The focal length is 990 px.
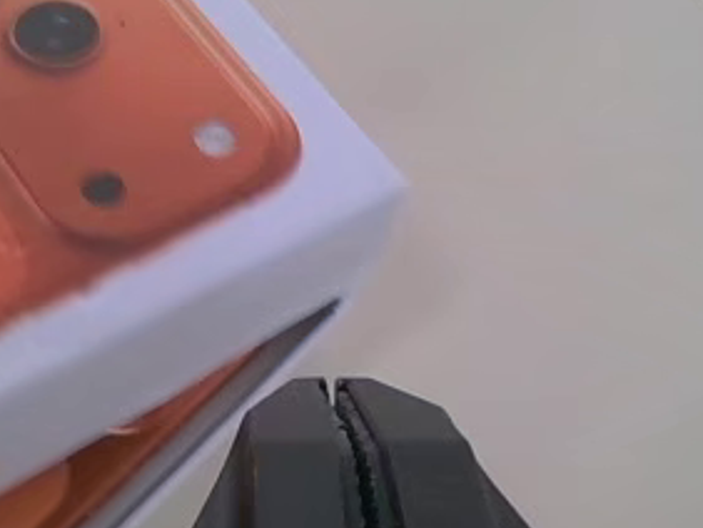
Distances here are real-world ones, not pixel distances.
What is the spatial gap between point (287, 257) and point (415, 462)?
8.4 centimetres

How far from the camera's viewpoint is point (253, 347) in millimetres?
173

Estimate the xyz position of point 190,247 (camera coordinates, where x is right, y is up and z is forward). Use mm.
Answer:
(-24, 2, 148)

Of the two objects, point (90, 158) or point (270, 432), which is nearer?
point (270, 432)

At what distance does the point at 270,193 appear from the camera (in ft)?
0.52

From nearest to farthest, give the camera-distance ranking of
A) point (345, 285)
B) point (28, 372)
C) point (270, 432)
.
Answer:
point (270, 432), point (28, 372), point (345, 285)

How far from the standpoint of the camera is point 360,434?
0.08m

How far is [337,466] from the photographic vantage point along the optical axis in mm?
76

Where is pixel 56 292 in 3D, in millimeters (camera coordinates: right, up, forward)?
(-42, -4, 137)

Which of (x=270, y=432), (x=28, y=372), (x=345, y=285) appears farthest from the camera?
(x=345, y=285)

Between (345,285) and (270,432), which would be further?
(345,285)

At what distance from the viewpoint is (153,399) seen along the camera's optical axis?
0.16m

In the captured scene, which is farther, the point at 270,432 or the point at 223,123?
the point at 223,123

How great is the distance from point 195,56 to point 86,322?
0.05 meters

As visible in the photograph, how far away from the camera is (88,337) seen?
5.32 inches

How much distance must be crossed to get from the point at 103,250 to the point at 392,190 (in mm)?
50

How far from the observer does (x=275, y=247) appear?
15.3cm

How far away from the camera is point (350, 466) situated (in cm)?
7.8

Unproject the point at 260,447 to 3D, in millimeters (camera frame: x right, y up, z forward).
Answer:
(-7, -14, 77)

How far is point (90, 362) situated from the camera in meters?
0.14

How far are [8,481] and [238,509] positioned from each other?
0.284ft

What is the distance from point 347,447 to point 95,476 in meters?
0.09

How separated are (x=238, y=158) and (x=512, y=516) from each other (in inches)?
3.85
